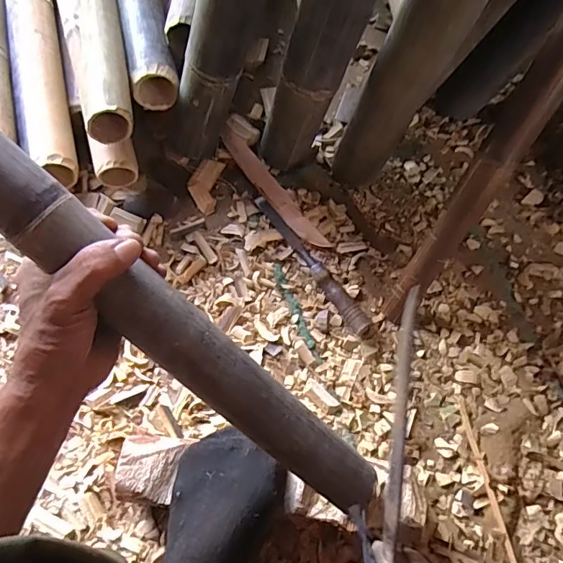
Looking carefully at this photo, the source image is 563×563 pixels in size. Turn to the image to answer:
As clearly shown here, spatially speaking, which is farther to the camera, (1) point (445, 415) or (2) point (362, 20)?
(1) point (445, 415)

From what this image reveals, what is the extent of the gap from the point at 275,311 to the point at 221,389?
0.24 meters

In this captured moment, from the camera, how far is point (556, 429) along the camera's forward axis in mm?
539

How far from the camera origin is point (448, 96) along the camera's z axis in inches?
27.27

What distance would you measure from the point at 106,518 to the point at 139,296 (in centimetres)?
33.4

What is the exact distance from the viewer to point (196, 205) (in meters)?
0.67

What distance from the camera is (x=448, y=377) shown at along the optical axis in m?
0.57

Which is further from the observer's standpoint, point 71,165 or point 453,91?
point 453,91

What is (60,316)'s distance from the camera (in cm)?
30.8

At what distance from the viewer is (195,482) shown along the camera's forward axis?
0.47 meters

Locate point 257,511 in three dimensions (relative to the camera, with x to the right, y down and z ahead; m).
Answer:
(-0.024, 0.226, 0.449)

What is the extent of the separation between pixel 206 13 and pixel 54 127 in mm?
267

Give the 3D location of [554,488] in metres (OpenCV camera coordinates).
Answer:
(0.307, 0.232, 0.514)

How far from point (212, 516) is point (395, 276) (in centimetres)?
36.8

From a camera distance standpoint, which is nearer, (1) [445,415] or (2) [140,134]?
(1) [445,415]

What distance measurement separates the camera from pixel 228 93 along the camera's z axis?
60.1 centimetres

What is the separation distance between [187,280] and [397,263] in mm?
288

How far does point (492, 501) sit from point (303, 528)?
21.4cm

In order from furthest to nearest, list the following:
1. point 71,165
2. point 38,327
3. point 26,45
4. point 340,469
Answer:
point 26,45 > point 71,165 > point 340,469 > point 38,327

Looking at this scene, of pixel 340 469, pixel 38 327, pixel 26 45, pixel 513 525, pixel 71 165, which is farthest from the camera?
pixel 26 45

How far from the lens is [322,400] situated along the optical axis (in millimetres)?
564

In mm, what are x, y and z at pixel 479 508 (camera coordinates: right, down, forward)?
(224, 256, 516)

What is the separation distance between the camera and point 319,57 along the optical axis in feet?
1.59
